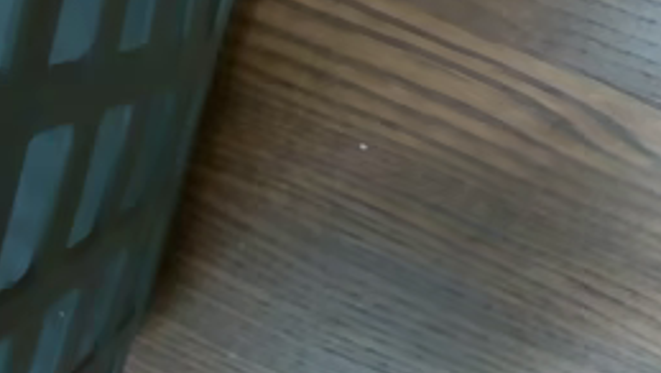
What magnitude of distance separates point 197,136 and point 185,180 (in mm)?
14

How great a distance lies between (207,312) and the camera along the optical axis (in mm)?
269

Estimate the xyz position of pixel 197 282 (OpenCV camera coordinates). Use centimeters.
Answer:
(-3.9, 2.9, 26.8)

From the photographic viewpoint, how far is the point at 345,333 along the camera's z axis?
0.259 m

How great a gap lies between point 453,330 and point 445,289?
0.013 metres

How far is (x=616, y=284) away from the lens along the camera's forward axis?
23.5cm

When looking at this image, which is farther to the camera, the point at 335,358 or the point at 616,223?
the point at 335,358

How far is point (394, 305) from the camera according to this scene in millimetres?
253

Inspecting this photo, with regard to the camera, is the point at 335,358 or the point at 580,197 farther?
the point at 335,358

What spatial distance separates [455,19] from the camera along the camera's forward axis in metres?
0.232

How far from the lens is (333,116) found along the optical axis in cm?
24.6

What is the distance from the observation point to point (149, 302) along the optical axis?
27.1 centimetres

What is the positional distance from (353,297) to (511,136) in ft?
0.226

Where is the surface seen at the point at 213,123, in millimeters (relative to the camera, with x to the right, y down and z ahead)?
(-33, -18, 256)

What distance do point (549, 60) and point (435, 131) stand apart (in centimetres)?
3.9

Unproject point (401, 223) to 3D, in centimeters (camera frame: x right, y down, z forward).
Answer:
(2.2, 1.1, 24.8)

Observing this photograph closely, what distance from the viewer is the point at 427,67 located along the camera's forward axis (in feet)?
0.777

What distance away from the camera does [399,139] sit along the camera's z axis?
24.3cm

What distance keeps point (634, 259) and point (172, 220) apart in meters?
0.138
